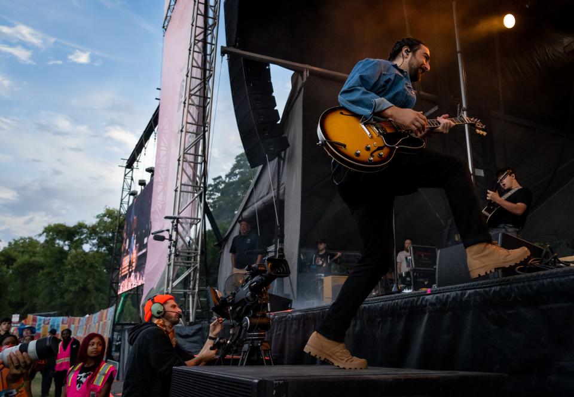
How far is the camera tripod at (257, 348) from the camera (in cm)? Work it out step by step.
Endpoints: (238, 360), (272, 360)
True size ≈ 23.4 cm
Size in the image = 272 - 238 = 34 px
Focal length ≈ 430 px
Depth = focal length × true size / size in the image = 430 × 23.4 / 34 = 295.9 cm
